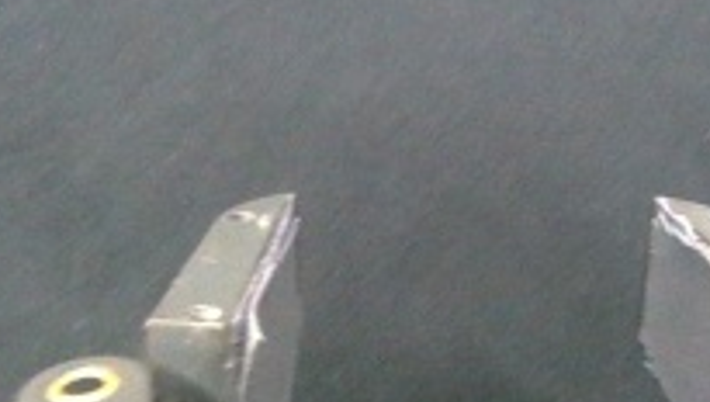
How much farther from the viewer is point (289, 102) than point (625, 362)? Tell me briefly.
It's 41 mm farther away.
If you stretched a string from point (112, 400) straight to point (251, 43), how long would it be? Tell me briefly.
Best guess: 138 mm.
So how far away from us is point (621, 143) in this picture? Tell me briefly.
Depth: 164 mm.
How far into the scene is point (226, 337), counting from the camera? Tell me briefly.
70 mm, roughly.
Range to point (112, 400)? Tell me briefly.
Somewhere near 65 mm.
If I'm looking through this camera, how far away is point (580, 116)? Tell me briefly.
170 mm, roughly.
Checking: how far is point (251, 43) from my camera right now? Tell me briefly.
Depth: 191 mm.
